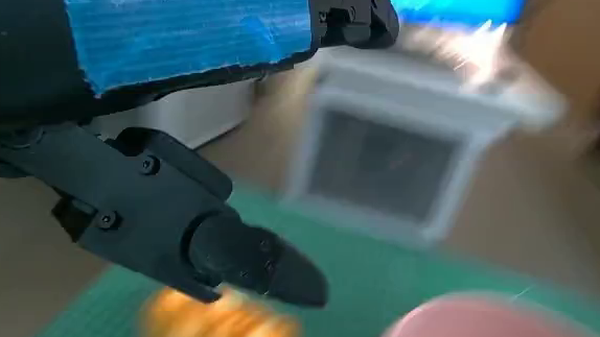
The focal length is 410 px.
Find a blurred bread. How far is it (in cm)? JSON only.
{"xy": [221, 332], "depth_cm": 28.8}
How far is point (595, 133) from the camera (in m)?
2.93
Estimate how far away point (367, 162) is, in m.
1.32
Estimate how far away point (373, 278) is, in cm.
42.0
